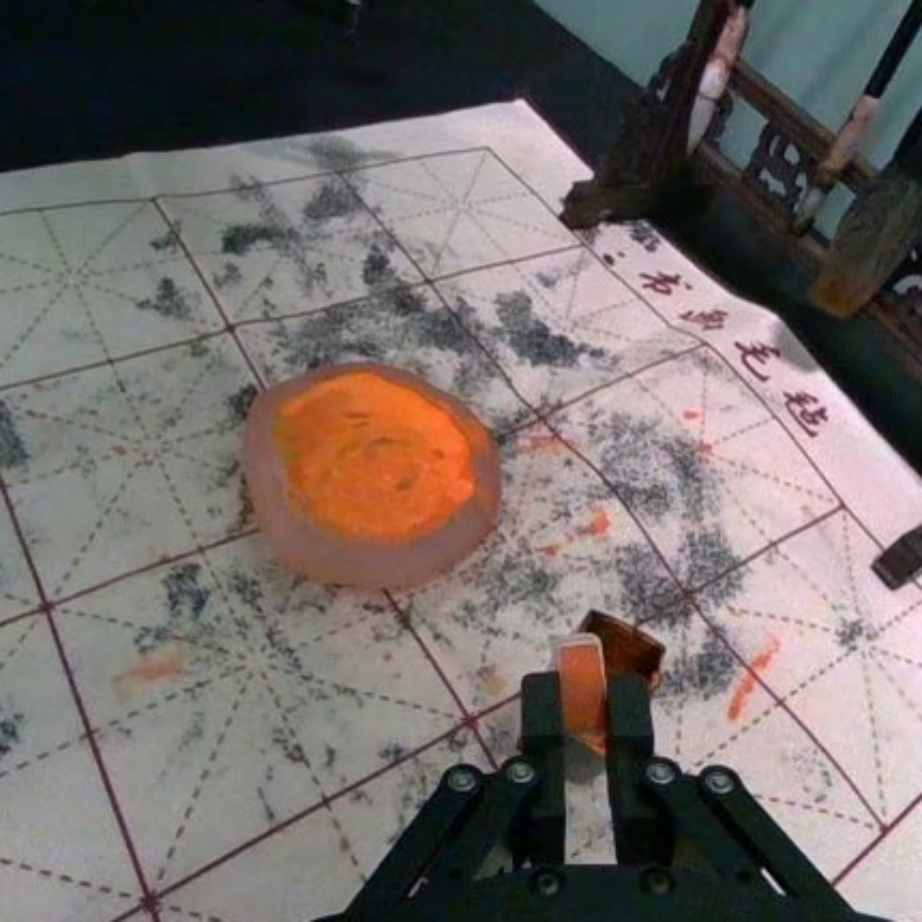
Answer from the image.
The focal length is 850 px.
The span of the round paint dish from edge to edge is 9.1 centimetres.
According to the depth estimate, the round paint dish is 31.2 centimetres from the camera.
